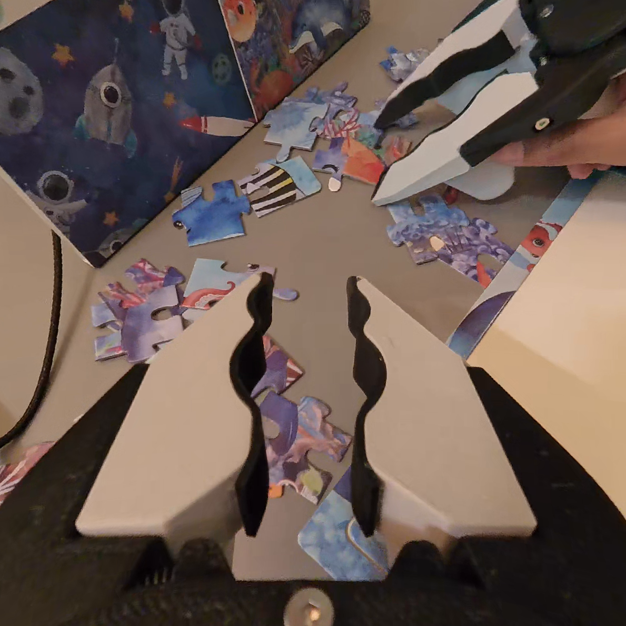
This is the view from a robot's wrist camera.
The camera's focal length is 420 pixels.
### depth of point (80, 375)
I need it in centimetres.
21.8

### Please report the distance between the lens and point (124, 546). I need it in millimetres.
60

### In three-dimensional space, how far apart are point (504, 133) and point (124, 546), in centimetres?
21.2

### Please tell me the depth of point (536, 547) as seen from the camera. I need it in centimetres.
6.0

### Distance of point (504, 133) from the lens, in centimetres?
19.6

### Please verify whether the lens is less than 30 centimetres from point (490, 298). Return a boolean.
True

